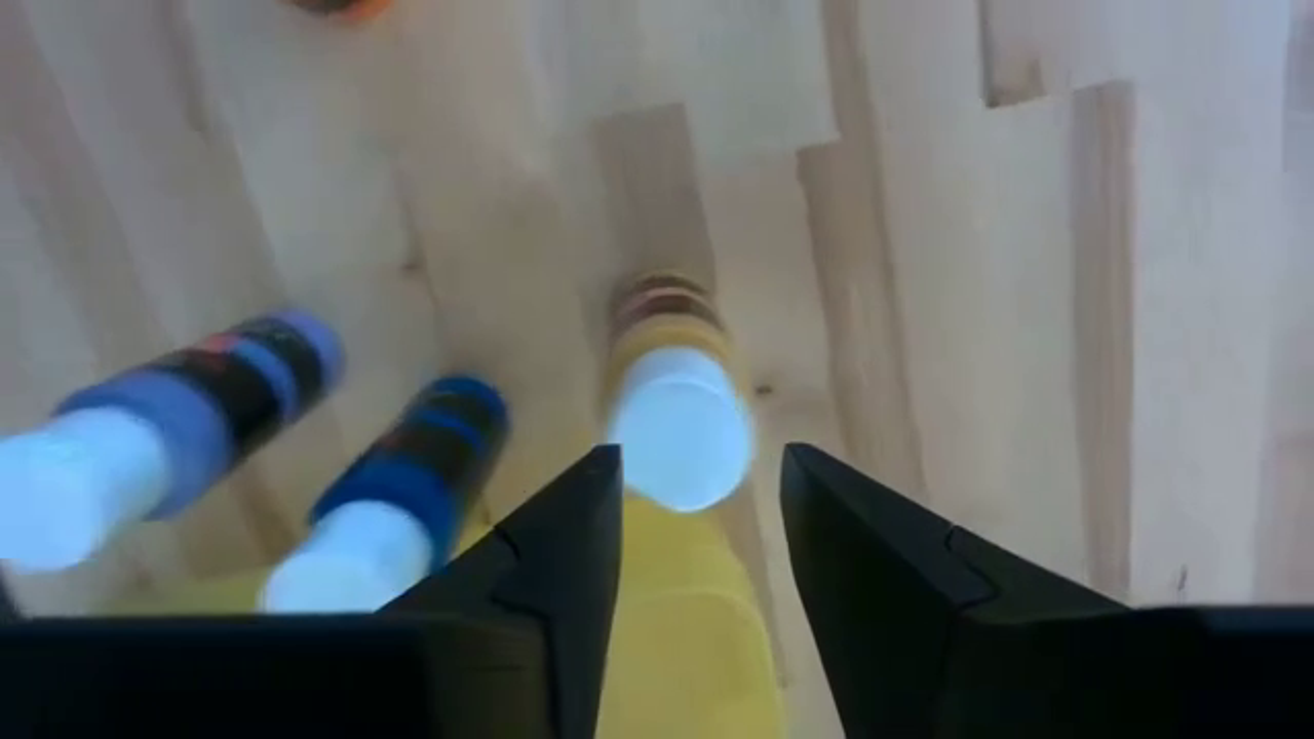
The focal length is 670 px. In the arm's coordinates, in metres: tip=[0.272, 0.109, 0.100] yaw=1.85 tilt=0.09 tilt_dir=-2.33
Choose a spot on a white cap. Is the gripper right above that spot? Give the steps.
White cap: at (678, 428)
Where the gripper would land: (715, 450)
Error right in the picture ~ -0.007 m
Error up in the picture ~ 0.004 m
Picture right, in the arm's axes = (cos(yaw), sin(yaw)) = (cos(1.85), sin(1.85)) = (-0.276, 0.961)
Picture up, in the arm's axes = (-sin(yaw), cos(yaw)) = (-0.961, -0.276)
Move = error right * picture right + error up * picture up = -0.007 * (-0.276, 0.961) + 0.004 * (-0.961, -0.276) = (-0.002, -0.008) m
Target = tip + move = (0.272, 0.109) + (-0.002, -0.008) = (0.270, 0.101) m
Length of the move = sqrt((-0.002)**2 + (-0.008)**2) = 0.008 m
Lined up (within 0.02 m)? 0.008 < 0.02, so yes
